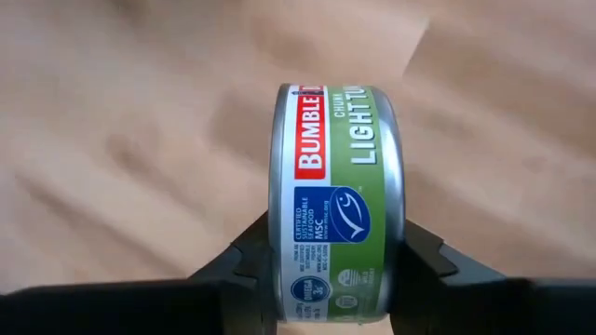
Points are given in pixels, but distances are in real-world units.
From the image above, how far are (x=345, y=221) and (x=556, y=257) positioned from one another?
0.625 feet

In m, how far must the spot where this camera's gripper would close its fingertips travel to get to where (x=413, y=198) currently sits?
0.105

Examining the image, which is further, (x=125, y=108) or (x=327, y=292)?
(x=125, y=108)

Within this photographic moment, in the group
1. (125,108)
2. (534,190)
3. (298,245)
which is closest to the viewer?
(298,245)

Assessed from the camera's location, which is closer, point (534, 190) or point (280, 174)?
point (280, 174)

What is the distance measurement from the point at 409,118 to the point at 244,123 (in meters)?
0.109

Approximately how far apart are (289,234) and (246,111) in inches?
5.79

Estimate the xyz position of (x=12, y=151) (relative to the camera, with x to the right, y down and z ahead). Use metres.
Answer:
(-0.224, -0.013, 0.230)

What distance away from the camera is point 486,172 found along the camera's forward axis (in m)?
0.190

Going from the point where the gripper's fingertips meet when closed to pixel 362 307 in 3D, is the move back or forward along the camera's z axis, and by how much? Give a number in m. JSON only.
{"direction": "back", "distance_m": 0.028}

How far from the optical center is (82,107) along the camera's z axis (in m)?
0.221

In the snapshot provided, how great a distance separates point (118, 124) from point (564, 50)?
298mm

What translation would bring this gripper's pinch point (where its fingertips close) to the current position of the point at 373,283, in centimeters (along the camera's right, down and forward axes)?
(0.8, 1.1, -3.1)

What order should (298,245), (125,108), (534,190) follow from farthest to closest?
(125,108)
(534,190)
(298,245)

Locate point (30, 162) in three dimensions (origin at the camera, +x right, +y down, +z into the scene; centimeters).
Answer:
(-20.9, -0.5, 22.9)

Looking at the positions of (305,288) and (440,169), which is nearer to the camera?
(305,288)

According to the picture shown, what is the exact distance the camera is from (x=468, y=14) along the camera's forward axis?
0.614 ft

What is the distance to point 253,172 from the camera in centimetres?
20.7

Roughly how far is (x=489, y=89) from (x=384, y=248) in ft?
0.535

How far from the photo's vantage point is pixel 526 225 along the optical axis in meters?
0.188

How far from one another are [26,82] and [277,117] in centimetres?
25.0

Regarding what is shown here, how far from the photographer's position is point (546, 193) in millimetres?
186

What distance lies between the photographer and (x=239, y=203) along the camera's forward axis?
210 millimetres

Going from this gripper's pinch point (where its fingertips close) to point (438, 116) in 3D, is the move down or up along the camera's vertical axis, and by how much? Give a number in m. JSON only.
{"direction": "up", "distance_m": 0.051}

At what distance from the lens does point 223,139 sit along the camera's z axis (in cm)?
20.9

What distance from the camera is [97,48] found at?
0.218 m

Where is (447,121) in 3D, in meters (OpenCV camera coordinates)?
(0.091, -0.030, 0.191)
